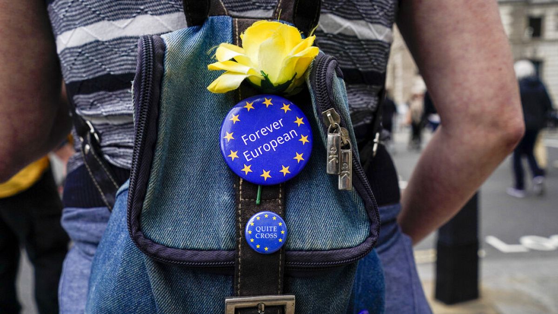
Along the camera's viewing axis, the spot at pixel 198,62 is five hundred four millimetres out.
The camera's distance to the round blue eu badge at 266,139 comes out to four hundred ninety-five millimetres.
Looking through the camera, the silver metal buckle at 260,303 is about four hundred eighty-five millimetres away.
The distance between the lens and the metal keychain charm at 333,149 is four hundred eighty-eight millimetres.
Relative to the camera, the spot at pixel 145,76 sits at a depth of four hundred seventy-five millimetres.
Between the round blue eu badge at 266,139 and the silver metal buckle at 260,303, the distance is one hundred twenty-eight millimetres.
The spot at pixel 218,133 appears at a camera distance of four hundred ninety-six millimetres.
The 3D distance between the metal keychain charm at 333,149 and the spot at pixel 199,71 comes to one hundred twenty-five millimetres.
